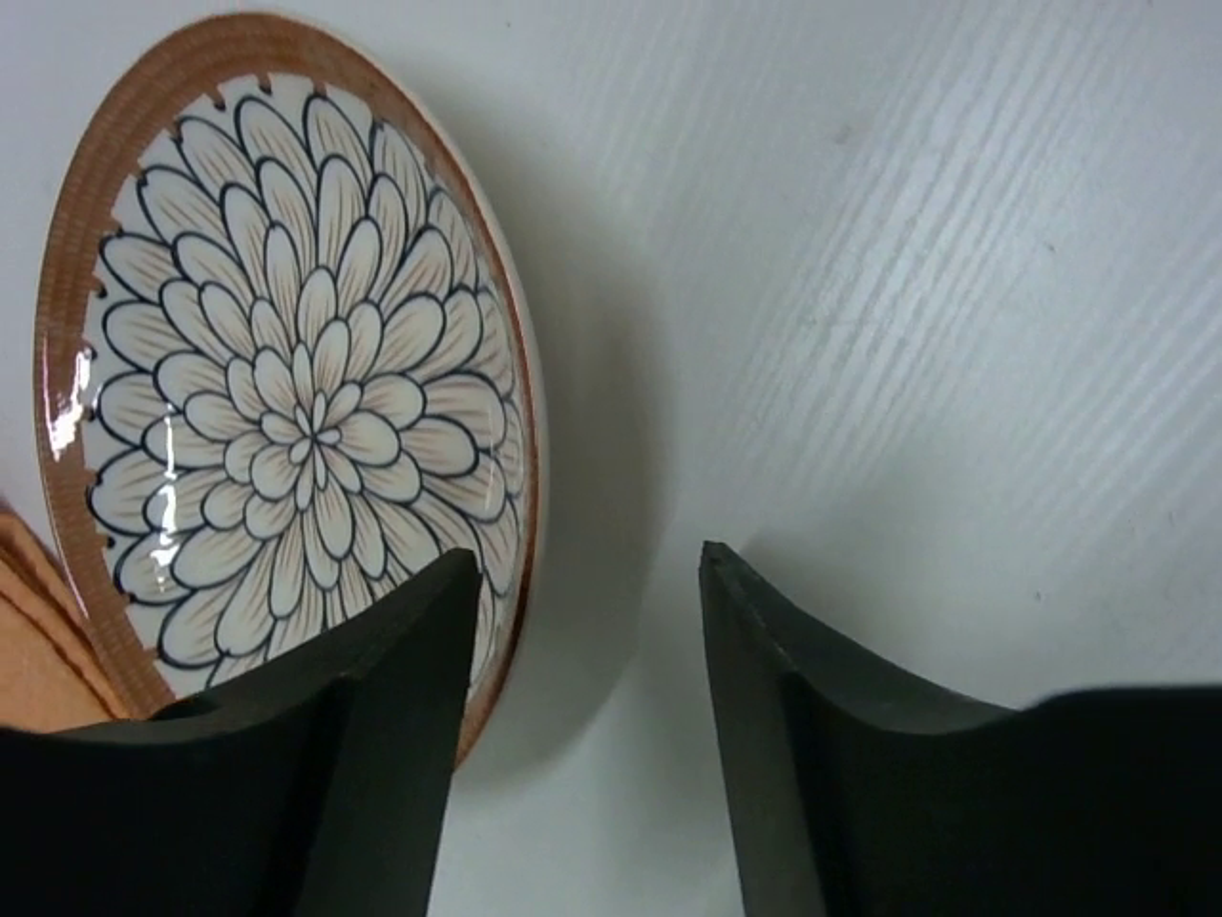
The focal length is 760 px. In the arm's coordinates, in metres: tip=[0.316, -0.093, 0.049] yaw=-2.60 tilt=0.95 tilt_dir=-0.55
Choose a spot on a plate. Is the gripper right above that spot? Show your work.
Plate: at (291, 409)
Where the gripper would land: (651, 543)
Error right in the image ≈ -0.116 m
Error up in the image ≈ 0.031 m
Image right, in the arm's axes = (cos(yaw), sin(yaw)) = (cos(-2.60), sin(-2.60)) = (-0.857, -0.516)
Image up, in the arm's axes = (-sin(yaw), cos(yaw)) = (0.516, -0.857)
Move = error right × image right + error up × image up = -0.116 × (-0.857, -0.516) + 0.031 × (0.516, -0.857) = (0.115, 0.033) m
New position = tip + move = (0.316, -0.093) + (0.115, 0.033) = (0.431, -0.060) m
Distance to move = √(0.115² + 0.033²) = 0.120 m
Lined up (within 0.02 m)? 0.120 ≥ 0.02, so no
